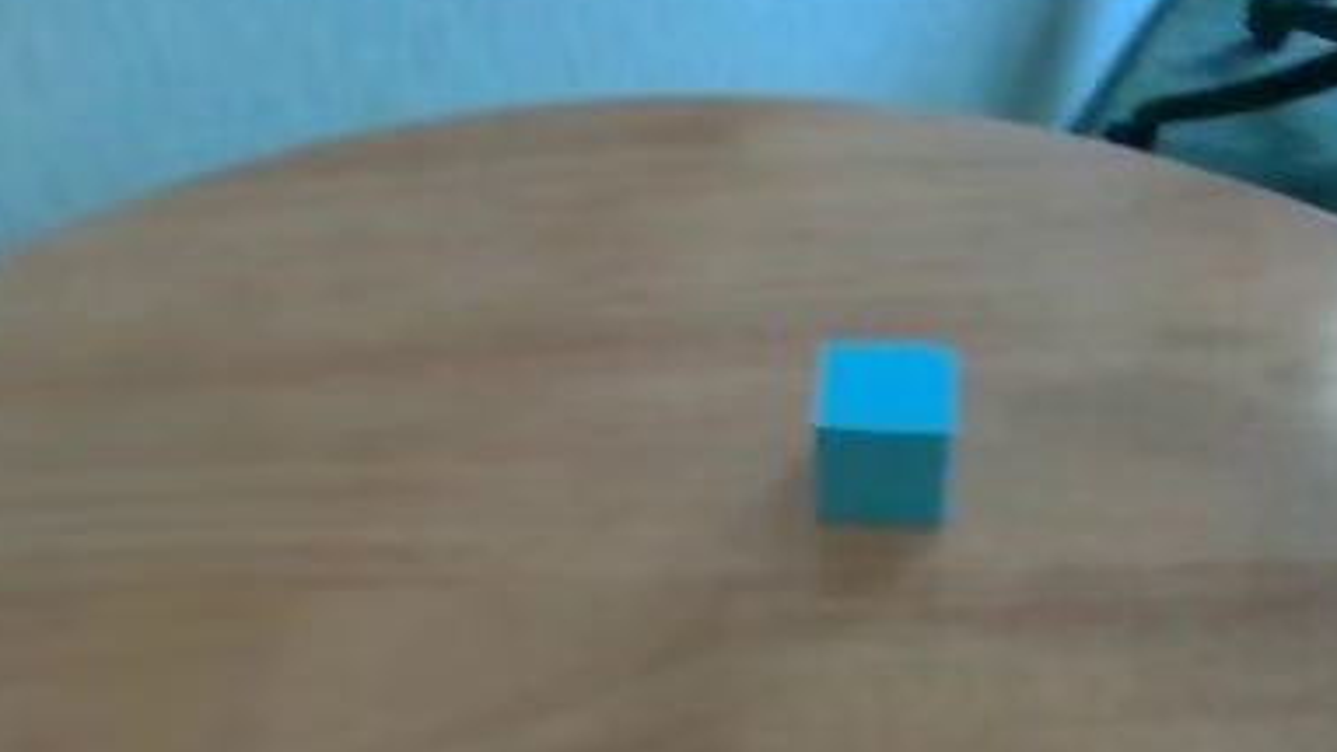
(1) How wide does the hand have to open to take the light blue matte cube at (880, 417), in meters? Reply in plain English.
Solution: In reality, the light blue matte cube at (880, 417) is 0.030 meters wide.
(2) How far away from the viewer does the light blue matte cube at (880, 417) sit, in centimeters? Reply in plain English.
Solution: The depth of the light blue matte cube at (880, 417) is 30.4 centimeters.
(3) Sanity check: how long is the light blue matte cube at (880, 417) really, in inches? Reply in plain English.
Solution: Judging from the image, the light blue matte cube at (880, 417) is about 1.7 inches long.
